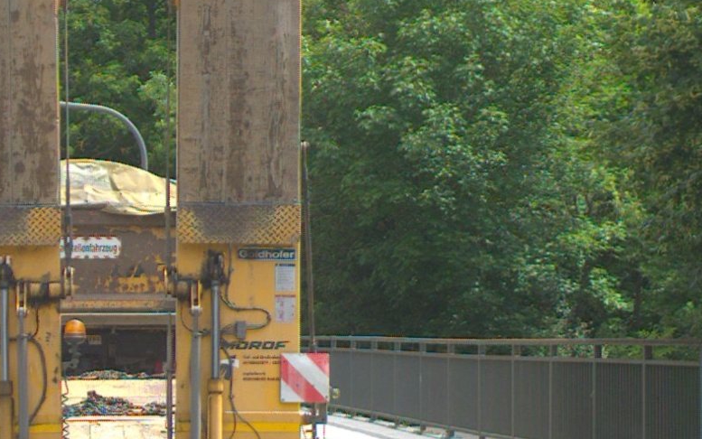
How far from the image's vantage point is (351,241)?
187ft

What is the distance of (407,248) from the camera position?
179 ft

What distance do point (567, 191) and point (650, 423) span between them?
86.4 feet

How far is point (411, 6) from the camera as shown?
54697 mm

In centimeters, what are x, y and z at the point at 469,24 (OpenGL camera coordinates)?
(202, 330, -5330)

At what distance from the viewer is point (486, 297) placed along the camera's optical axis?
178 ft

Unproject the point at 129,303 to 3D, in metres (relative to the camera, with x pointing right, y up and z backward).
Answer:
(-2.05, -0.77, -28.73)

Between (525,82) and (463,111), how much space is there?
3067 mm

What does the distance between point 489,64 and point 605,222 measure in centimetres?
435

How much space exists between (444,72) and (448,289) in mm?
4252

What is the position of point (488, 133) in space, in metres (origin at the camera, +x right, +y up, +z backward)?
(2.36, 1.48, -53.77)

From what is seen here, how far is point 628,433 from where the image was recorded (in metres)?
29.0

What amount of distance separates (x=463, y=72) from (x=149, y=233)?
82.8 feet

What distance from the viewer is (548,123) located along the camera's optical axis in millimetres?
54859

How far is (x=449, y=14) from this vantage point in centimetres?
5465

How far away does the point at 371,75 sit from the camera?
179ft

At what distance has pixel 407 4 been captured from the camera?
54771mm
